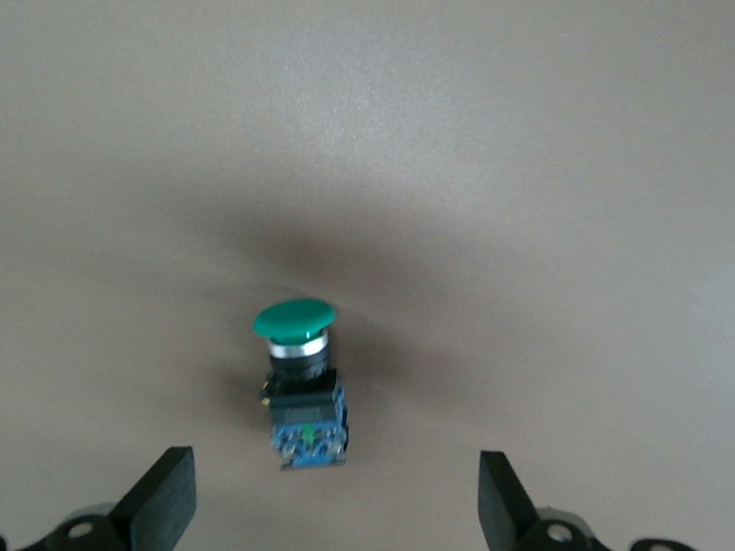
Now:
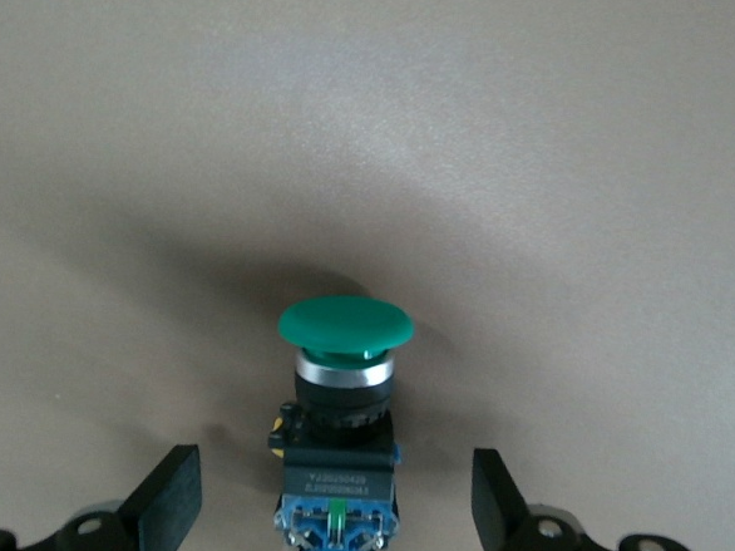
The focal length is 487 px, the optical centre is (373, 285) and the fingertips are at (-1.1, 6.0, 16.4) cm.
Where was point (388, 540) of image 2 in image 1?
[342, 446]
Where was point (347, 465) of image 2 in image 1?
[307, 403]
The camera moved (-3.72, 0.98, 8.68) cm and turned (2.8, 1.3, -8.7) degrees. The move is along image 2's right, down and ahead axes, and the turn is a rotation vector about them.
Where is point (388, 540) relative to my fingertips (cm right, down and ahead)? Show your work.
In image 1: (342, 446)
Lens distortion: small
With the camera's turn undone = (342, 446) rotated by (-2.8, -1.3, 8.7) degrees = (304, 466)
Shift in x = 304 - 388 = -84 px
Pixels from centre = 304 - 373 = -69 px
Depth = (focal length * move right - pixels from centre * move ahead) / shift = (487 * (-3.72) - (-69) * 8.68) / (-84) = (-1811.64 - (-598.92)) / (-84) = -1212.72 / (-84) = 14.4 cm
Right of the camera = (x - centre x) * depth / focal length = (388 - 373) * 14.4 / 487 = 0.4 cm
Down from the camera = (y - centre y) * depth / focal length = (540 - 285) * 14.4 / 487 = 7.5 cm
From the fingertips = (right, down, depth) - fingertips = (0.4, 7.5, 14.4) - (-1.1, 6.0, 16.4) = (1.5, 1.5, -2.0) cm
Would the fingertips close on that exact spot? maybe
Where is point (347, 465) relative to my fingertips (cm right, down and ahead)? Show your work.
In image 1: (307, 403)
Lens distortion: small
With the camera's turn undone = (307, 403) rotated by (-2.8, -1.3, 8.7) degrees = (276, 416)
Shift in x = 276 - 347 = -71 px
Pixels from centre = 276 - 373 = -97 px
Depth = (focal length * move right - pixels from centre * move ahead) / shift = (487 * (-3.72) - (-97) * 8.68) / (-71) = (-1811.64 - (-841.96)) / (-71) = -969.68 / (-71) = 13.7 cm
Right of the camera = (x - centre x) * depth / focal length = (347 - 373) * 13.7 / 487 = -0.7 cm
Down from the camera = (y - centre y) * depth / focal length = (465 - 285) * 13.7 / 487 = 5.1 cm
From the fingertips = (right, down, depth) - fingertips = (-0.7, 5.1, 13.7) - (-1.1, 6.0, 16.4) = (0.4, -0.9, -2.7) cm
Would the fingertips close on that exact spot? maybe
